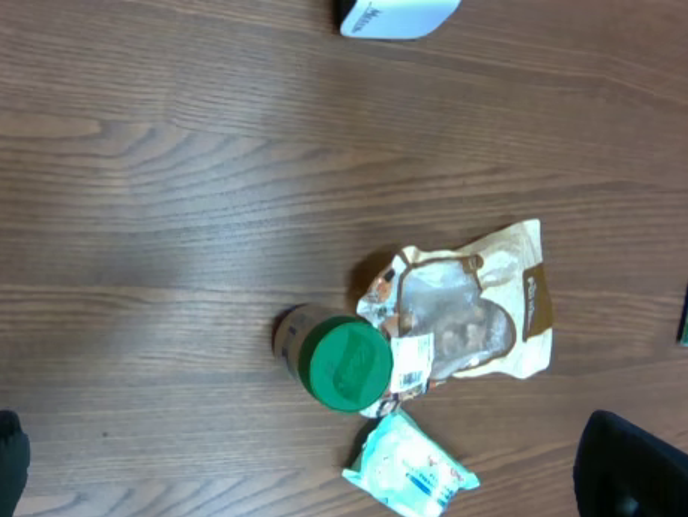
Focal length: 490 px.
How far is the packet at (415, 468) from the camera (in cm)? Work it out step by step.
Actual size ~ 7.0 cm
Edge pixels: (385, 503), (436, 445)
Apparent size = sqrt((436 - 385)**2 + (503 - 445)**2) = 77 px
Distance from the camera = focal length * actual size / apparent size = 490 * 7.0 / 77 = 44.5 cm
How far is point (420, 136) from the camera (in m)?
0.436
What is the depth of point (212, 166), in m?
0.383
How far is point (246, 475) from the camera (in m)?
0.413
